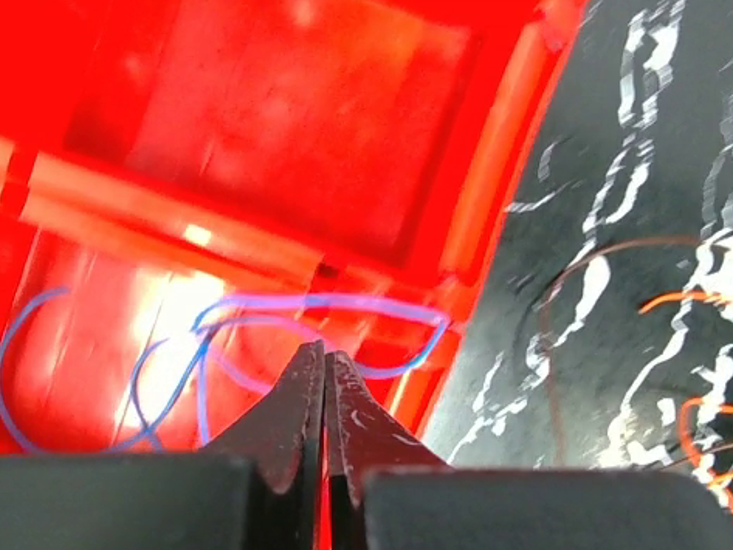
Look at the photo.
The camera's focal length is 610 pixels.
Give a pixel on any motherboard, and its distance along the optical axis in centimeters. This photo doesn't show any motherboard.
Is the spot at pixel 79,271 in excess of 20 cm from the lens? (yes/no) Yes.
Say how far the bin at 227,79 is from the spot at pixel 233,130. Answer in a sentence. Measured in 3D, the distance from the bin at 227,79 to the spot at pixel 233,130 is 2.0 cm.
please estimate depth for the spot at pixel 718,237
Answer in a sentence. The spot at pixel 718,237 has a depth from the camera of 26.0 cm.
